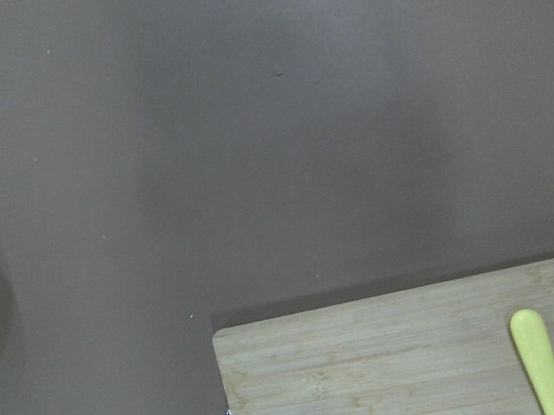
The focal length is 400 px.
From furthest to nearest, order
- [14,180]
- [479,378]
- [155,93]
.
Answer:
[14,180], [155,93], [479,378]

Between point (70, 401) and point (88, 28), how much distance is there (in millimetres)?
326

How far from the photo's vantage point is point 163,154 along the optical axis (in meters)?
0.33

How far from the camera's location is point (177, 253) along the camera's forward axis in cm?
33.5

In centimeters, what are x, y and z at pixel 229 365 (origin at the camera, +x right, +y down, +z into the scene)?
(-3.8, 12.4, 31.3)

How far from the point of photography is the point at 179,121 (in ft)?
1.09

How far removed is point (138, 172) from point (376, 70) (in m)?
0.21

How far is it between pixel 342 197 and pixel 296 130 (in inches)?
2.54

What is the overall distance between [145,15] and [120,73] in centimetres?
5.3

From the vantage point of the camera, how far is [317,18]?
1.027 feet

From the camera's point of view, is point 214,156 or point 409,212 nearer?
point 409,212

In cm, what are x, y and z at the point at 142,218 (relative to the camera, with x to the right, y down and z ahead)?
(-11.5, 1.0, 33.9)

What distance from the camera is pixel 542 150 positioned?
0.29 m

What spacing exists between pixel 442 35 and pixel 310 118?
11.5cm

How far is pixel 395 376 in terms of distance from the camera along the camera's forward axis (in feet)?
0.96

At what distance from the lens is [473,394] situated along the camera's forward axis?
28.6 cm

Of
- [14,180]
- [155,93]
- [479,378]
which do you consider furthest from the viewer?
[14,180]

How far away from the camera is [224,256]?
329 millimetres

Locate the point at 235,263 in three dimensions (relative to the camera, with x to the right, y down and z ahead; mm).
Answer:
(-35, 47, 328)

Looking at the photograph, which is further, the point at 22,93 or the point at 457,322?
the point at 22,93

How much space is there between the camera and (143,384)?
1.122 feet

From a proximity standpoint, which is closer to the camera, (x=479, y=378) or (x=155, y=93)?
(x=479, y=378)

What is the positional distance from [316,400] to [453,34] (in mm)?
294
